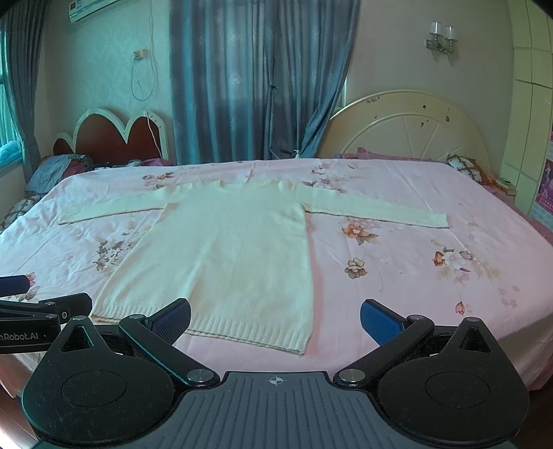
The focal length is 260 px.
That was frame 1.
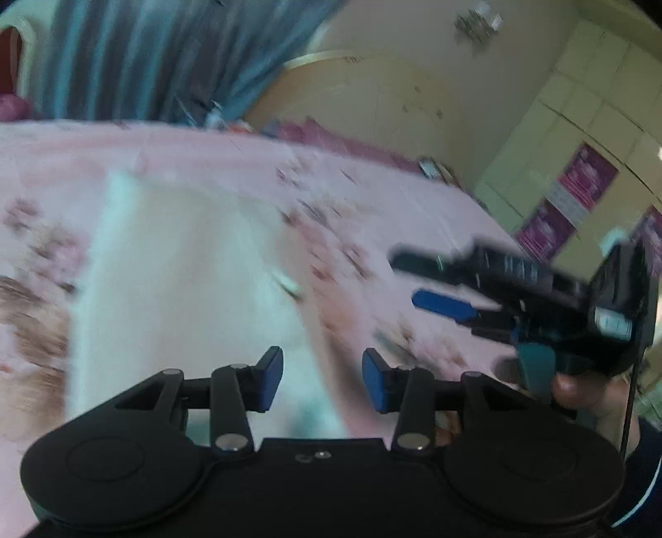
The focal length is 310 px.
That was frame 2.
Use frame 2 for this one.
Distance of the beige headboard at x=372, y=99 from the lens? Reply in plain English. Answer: The beige headboard at x=372, y=99 lies at roughly 5.2 feet from the camera.
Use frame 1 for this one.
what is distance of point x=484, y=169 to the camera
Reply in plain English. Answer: In camera coordinates, point x=484, y=169 has a depth of 6.5 feet.
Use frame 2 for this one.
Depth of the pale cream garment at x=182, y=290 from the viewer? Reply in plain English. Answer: The distance from the camera to the pale cream garment at x=182, y=290 is 0.8 feet.
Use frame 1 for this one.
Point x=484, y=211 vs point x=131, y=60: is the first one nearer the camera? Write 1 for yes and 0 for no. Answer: 1
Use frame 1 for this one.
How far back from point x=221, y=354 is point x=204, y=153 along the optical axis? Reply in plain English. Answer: Seen from the camera, point x=204, y=153 lies further off than point x=221, y=354 by about 5.4 feet.
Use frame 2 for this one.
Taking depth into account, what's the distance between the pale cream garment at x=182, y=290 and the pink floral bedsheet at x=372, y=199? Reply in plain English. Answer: Going straight from the pale cream garment at x=182, y=290 to the pink floral bedsheet at x=372, y=199 covers 1.4 feet.
